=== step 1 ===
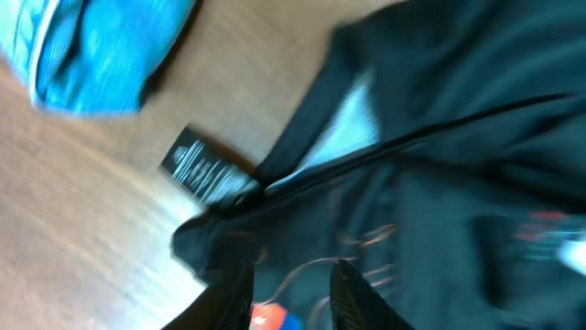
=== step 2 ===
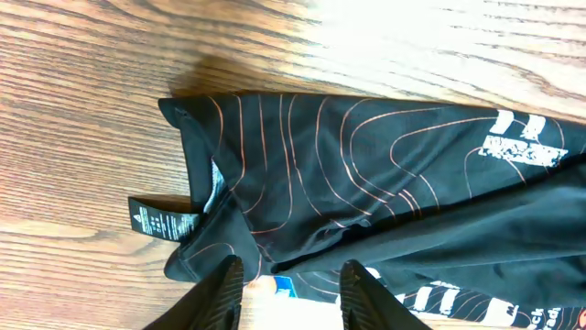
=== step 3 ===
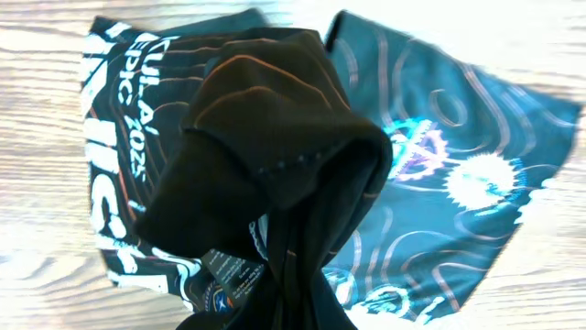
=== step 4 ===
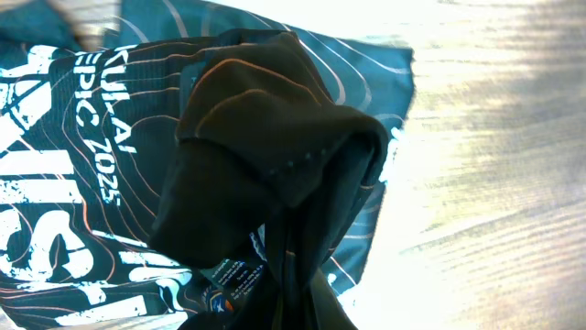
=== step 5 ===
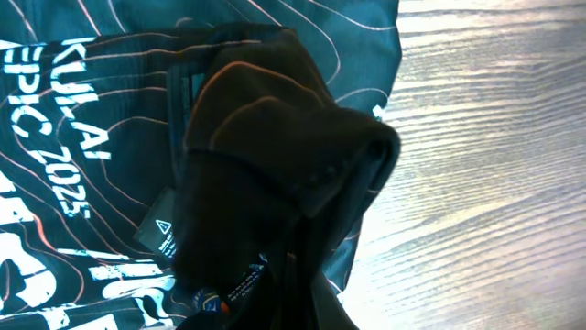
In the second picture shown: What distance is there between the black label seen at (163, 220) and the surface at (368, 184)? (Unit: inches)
5.3 inches.

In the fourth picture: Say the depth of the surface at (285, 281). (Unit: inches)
3.0 inches.

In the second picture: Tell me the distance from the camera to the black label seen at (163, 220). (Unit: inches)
7.7 inches.

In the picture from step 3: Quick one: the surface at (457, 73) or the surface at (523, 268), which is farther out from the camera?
The surface at (523, 268).

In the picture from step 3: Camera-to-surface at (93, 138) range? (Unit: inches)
7.6 inches.

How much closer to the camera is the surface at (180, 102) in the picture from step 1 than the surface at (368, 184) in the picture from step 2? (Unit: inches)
1.0 inches.

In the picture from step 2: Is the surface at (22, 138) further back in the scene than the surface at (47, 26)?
Yes.

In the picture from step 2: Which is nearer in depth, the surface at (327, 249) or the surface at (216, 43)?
The surface at (216, 43).

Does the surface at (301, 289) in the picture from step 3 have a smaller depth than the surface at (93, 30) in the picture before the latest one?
Yes.

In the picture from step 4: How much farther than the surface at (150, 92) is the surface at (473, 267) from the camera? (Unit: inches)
4.7 inches.

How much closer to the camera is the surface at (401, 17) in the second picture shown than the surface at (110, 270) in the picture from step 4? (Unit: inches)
0.8 inches.

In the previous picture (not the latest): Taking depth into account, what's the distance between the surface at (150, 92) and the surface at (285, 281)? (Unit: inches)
4.4 inches.

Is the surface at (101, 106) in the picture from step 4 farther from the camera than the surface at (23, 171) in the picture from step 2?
No.

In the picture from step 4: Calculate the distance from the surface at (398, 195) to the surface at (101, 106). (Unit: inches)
7.8 inches.

